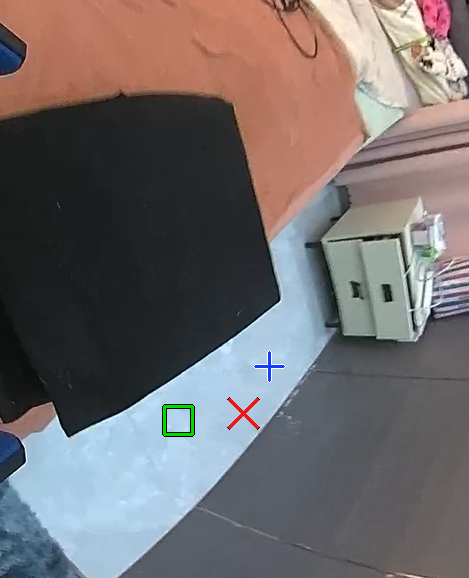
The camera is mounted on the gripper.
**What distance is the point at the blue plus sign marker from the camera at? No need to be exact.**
1.4 m

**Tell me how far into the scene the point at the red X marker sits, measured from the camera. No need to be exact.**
1.3 m

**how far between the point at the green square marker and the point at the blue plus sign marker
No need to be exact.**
0.4 m

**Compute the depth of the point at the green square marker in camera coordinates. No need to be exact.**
1.1 m

